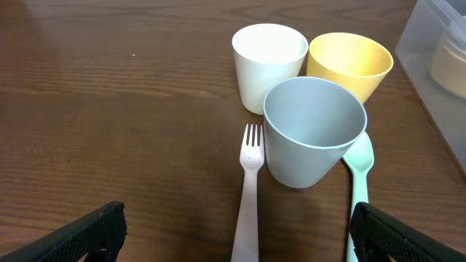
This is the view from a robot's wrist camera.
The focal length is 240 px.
For the fingertips, which is closer: the yellow cup at column 350, row 60 or the grey cup at column 314, row 112?
A: the yellow cup
B: the grey cup
Answer:
B
Compute the depth of the fork in camera coordinates.
A: 0.019 meters
B: 0.040 meters
C: 0.088 meters
D: 0.191 meters
Answer:
D
Estimate how far the fork sits to the left or right of the gripper tips.
Answer:
right: 0.008 meters
